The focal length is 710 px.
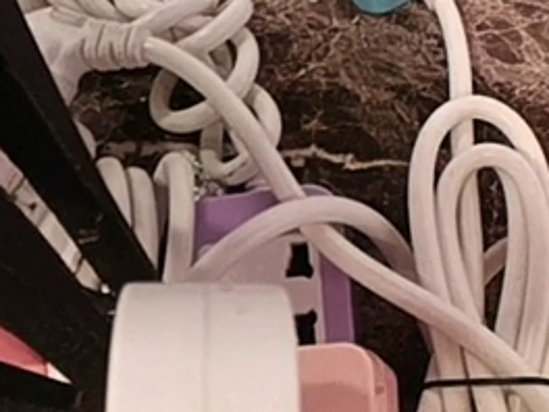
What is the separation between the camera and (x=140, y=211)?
0.656 ft

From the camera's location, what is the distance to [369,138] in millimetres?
231

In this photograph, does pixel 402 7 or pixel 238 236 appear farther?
pixel 402 7

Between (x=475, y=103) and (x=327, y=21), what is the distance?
71 millimetres

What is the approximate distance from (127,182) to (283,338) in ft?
0.457

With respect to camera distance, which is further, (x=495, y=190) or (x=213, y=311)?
(x=495, y=190)

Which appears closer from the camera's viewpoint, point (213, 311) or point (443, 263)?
point (213, 311)

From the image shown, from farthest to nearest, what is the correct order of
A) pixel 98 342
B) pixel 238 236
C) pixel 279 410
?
pixel 238 236, pixel 98 342, pixel 279 410

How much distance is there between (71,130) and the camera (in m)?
0.127

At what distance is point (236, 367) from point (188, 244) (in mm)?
122

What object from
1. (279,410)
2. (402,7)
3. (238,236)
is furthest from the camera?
(402,7)

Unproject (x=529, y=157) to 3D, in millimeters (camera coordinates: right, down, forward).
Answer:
(72, -13, 192)

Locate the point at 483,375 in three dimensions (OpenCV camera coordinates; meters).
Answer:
(0.052, 0.041, 0.167)

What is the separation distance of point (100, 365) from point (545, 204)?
12.4 centimetres

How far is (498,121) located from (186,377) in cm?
15.3

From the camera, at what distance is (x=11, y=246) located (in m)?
0.095

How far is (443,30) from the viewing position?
8.74 inches

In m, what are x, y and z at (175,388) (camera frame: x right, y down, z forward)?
(-0.010, 0.018, 0.070)

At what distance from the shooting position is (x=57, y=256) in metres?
0.104

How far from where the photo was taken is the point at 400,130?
0.754 ft

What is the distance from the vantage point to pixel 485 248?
0.213 metres

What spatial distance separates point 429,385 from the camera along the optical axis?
6.88 inches

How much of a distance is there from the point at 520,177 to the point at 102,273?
112mm
